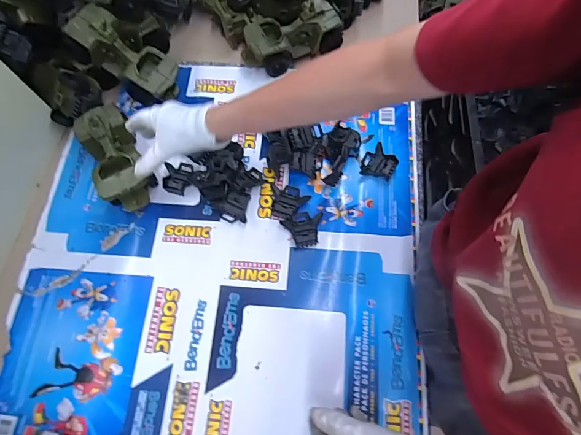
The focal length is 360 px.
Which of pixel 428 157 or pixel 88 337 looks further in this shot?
pixel 428 157

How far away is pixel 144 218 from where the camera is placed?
0.59m

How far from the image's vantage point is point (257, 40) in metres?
0.62

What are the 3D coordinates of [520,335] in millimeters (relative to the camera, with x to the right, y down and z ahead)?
(161, 83, 249)

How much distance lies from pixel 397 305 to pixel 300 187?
0.793 feet

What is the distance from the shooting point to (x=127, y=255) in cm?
57.5

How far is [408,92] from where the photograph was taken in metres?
0.36

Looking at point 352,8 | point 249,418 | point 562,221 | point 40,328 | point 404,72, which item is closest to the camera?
point 562,221

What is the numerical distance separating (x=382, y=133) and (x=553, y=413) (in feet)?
1.59

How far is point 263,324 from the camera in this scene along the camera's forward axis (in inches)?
20.90

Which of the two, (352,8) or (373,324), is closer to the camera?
(373,324)

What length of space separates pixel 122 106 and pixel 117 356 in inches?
17.67

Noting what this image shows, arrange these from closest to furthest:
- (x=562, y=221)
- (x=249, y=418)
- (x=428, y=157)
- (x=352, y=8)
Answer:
(x=562, y=221)
(x=249, y=418)
(x=352, y=8)
(x=428, y=157)

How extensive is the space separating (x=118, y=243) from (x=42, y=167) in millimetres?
203

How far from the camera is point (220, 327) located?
1.745ft

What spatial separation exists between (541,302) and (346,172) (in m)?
0.41

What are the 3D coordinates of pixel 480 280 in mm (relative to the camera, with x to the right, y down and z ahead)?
(154, 51, 288)

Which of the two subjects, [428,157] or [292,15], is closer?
[292,15]

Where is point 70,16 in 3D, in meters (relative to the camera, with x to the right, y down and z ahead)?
(-0.352, -0.321, 0.575)

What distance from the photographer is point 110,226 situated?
1.942 ft

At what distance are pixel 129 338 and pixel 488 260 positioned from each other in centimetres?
49.1

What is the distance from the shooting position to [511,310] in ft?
0.84

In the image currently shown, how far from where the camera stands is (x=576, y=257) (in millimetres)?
197
